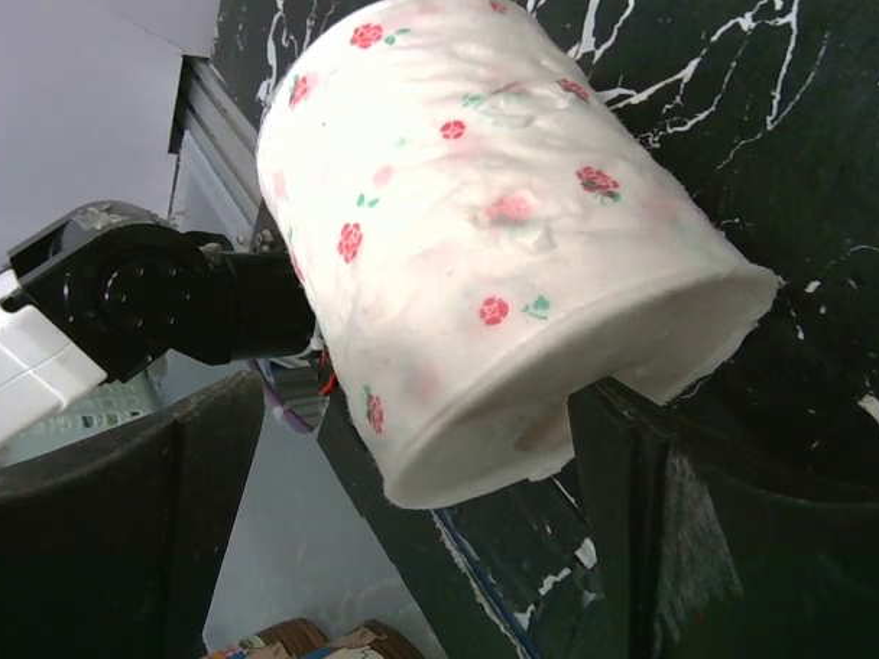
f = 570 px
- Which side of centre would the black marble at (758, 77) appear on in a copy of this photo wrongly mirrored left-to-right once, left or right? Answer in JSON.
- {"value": "left"}
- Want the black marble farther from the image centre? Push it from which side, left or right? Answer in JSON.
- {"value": "left"}
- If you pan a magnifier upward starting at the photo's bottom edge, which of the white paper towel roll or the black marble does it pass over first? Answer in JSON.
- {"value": "the white paper towel roll"}
